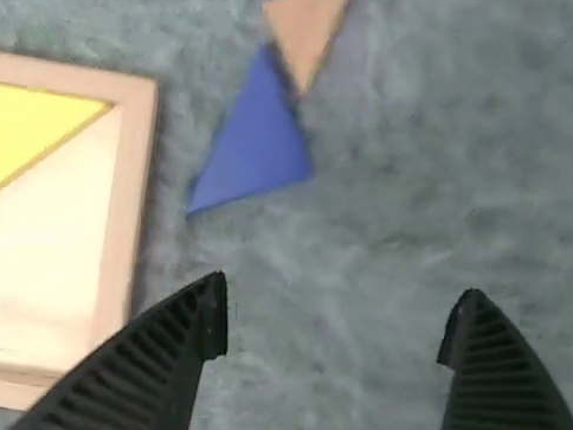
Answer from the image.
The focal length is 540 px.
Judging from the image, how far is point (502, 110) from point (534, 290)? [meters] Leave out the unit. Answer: 0.068
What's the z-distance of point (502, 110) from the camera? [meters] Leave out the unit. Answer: 0.203
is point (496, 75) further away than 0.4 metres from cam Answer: no
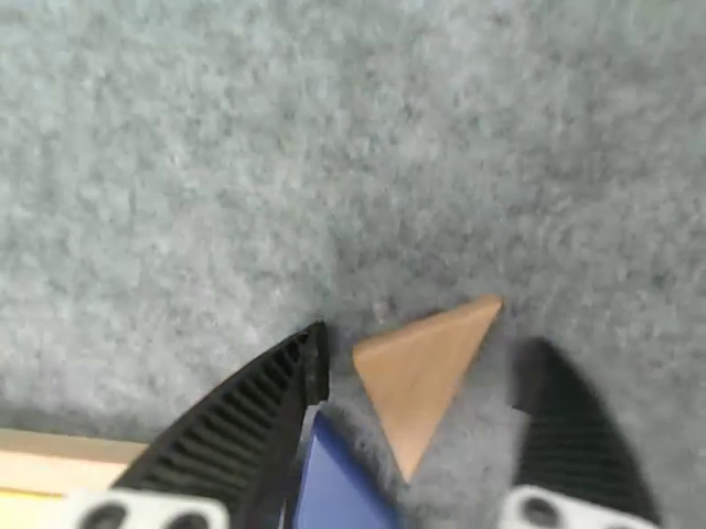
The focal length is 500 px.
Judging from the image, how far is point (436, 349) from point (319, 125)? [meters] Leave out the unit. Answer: 0.056
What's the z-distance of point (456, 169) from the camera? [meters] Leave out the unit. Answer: 0.112
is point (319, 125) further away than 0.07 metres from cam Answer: yes
